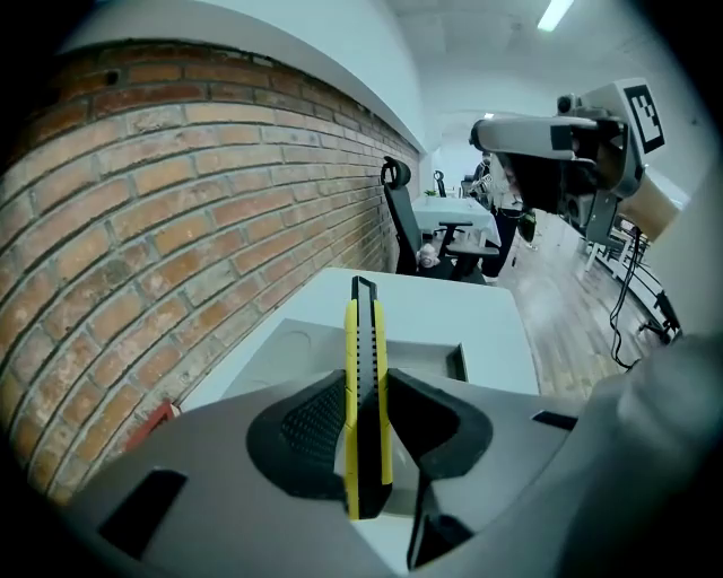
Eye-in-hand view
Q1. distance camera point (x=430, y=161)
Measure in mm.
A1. approximately 2102 millimeters

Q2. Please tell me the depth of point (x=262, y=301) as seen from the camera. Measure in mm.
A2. approximately 400 millimeters

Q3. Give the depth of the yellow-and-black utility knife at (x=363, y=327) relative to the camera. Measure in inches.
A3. approximately 4.8 inches

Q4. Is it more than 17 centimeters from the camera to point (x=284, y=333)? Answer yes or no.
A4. yes

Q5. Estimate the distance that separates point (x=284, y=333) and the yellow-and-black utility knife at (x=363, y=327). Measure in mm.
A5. approximately 235 millimeters

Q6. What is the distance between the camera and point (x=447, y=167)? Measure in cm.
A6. approximately 357.5 centimeters

